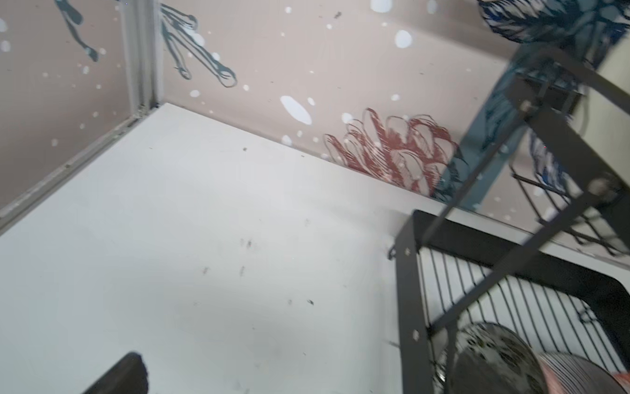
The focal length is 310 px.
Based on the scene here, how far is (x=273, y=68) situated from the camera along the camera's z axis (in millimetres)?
517

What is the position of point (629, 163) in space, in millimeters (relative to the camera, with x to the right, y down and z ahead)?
(221, -23, 236)

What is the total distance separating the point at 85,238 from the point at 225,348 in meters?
0.190

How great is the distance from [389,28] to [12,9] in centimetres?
45.7

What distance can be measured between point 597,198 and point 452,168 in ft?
1.347

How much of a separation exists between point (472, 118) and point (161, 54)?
53.2 cm

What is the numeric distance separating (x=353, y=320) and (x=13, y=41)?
0.470 meters

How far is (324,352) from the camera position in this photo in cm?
32.4

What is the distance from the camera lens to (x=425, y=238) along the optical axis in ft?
1.161

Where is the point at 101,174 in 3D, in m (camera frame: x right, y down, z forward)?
(-0.277, -0.027, 0.393)

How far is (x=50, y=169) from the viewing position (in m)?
0.424

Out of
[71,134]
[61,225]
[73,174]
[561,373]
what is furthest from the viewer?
[71,134]

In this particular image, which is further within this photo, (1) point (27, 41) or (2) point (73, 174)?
(2) point (73, 174)

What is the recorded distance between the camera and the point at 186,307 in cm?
31.3

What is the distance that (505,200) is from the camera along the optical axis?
1.931ft

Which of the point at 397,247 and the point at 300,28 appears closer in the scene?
the point at 397,247

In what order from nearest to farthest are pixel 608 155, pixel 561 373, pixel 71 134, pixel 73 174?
pixel 608 155 < pixel 561 373 < pixel 73 174 < pixel 71 134

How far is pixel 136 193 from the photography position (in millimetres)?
389

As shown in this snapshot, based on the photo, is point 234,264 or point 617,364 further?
point 617,364

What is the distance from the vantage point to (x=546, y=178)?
0.556m

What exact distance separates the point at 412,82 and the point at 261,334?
40.4 cm

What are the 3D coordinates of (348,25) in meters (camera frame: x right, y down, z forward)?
(0.049, -0.239, 0.466)

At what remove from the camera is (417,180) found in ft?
1.944
